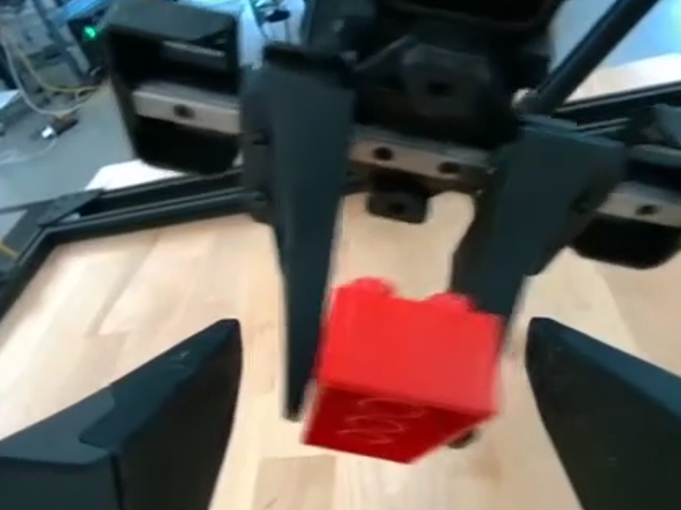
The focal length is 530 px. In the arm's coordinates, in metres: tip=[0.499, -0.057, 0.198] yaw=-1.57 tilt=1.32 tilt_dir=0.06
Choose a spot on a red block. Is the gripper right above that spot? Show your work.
Red block: at (407, 371)
Spot straight below the gripper: (383, 351)
Offset right in the image ≈ 0.005 m
Offset up in the image ≈ -0.012 m
Image right, in the arm's axes = (cos(yaw), sin(yaw)) = (cos(-1.57), sin(-1.57)) = (0.001, -1.000)
Image up, in the arm's axes = (-sin(yaw), cos(yaw)) = (1.000, 0.001)
Move = offset right · image right + offset up · image up = 0.005 · (0.001, -1.000) + (-0.012) · (1.000, 0.001) = (-0.012, -0.005) m
New position = tip + move = (0.499, -0.057) + (-0.012, -0.005) = (0.487, -0.062) m
Distance to move = √((-0.012)² + (-0.005)²) = 0.013 m
Lined up (within 0.02 m)? 0.013 < 0.02, so yes
